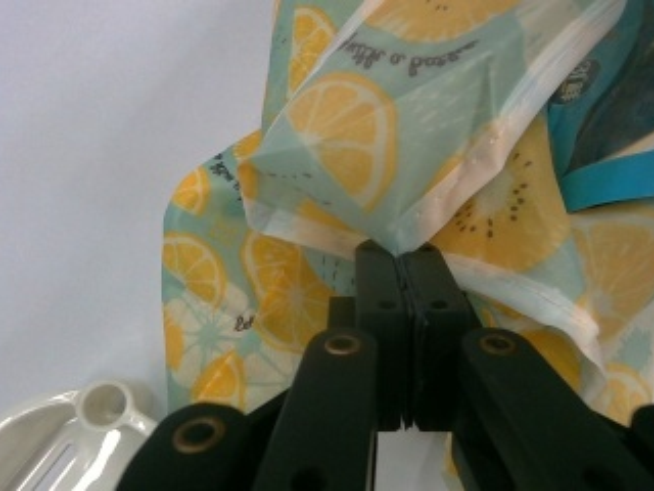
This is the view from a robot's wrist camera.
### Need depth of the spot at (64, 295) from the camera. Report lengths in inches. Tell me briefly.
The spot at (64, 295) has a depth from the camera of 7.2 in.

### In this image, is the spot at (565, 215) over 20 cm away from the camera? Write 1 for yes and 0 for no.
0

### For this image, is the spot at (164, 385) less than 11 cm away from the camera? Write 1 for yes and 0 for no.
0

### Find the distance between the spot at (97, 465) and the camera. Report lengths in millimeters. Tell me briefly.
The spot at (97, 465) lies at roughly 167 mm from the camera.

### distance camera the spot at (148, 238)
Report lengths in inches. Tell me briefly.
Looking through the camera, the spot at (148, 238) is about 7.7 in away.

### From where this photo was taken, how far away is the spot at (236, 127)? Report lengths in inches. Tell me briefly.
From where the picture was taken, the spot at (236, 127) is about 8.7 in away.

